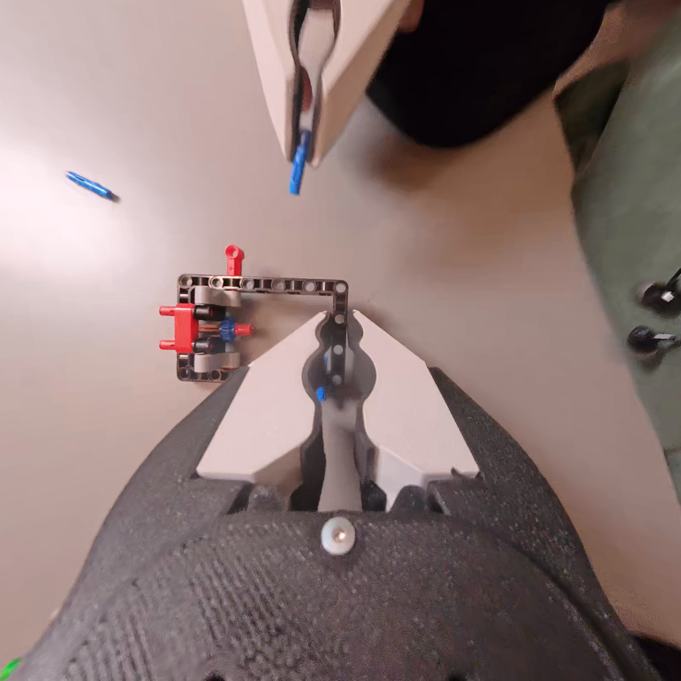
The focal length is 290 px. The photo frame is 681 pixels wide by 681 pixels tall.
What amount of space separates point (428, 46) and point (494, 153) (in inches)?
2.93

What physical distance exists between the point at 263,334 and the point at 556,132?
0.790 ft

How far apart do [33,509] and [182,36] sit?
11.16 inches

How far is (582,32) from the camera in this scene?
0.611 ft

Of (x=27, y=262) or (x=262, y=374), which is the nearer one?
(x=262, y=374)

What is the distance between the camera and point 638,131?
0.151 m

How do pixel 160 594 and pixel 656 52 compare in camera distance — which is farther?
pixel 656 52

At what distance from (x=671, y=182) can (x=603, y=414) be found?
0.424 feet

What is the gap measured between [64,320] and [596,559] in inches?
13.01

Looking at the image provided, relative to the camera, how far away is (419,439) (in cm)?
7.2

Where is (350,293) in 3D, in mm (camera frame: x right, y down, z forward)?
(6, -28, 173)

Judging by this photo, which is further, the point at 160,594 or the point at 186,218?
the point at 186,218

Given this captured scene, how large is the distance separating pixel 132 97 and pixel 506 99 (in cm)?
22.9

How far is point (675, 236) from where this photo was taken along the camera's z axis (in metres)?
0.139

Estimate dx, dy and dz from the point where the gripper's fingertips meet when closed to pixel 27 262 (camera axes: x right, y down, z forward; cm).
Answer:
(-17.2, -2.8, 0.4)

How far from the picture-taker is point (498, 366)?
0.176 meters

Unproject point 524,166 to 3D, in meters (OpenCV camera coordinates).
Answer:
(0.124, -0.117, 0.192)

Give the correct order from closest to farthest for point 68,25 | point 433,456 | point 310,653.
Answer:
point 310,653
point 433,456
point 68,25

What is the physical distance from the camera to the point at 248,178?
174 mm

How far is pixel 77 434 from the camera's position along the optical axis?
0.149 meters

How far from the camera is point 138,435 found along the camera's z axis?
0.500 feet

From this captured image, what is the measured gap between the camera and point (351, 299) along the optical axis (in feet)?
0.566

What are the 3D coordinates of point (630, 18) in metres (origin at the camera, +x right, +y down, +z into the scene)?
(0.216, -0.240, 0.213)

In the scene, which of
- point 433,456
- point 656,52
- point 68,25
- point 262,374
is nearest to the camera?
point 433,456

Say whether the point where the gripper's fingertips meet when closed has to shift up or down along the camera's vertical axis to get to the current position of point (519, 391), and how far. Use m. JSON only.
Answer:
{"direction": "down", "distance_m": 0.045}

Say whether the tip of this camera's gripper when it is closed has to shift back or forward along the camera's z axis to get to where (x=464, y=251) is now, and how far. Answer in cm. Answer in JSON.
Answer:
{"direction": "forward", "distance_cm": 3.0}

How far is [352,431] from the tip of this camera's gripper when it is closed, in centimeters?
6.8
